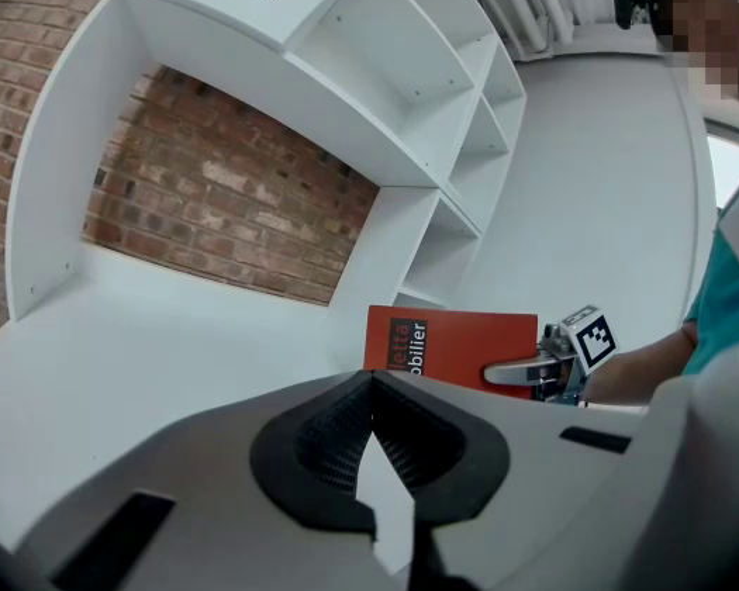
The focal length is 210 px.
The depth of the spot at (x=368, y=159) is 0.457 m.
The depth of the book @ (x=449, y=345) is 0.289 m.
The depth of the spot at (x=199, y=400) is 0.461 m.
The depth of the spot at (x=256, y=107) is 0.343 m.
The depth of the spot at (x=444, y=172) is 0.429 m.
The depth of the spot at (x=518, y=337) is 0.269 m.
